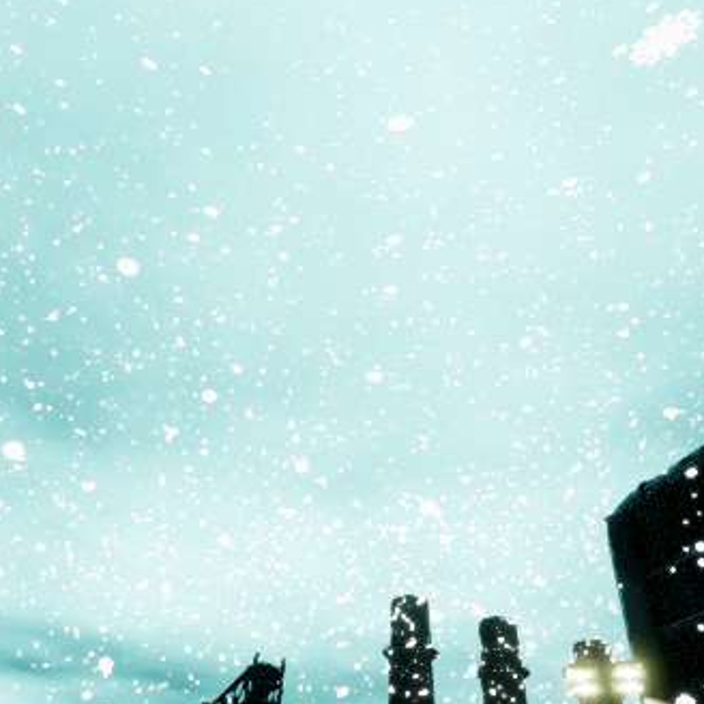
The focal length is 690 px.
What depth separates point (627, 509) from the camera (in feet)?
72.7

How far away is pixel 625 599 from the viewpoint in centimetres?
2082

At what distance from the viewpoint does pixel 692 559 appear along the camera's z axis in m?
19.4

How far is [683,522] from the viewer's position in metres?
19.1

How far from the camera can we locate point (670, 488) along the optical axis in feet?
69.2
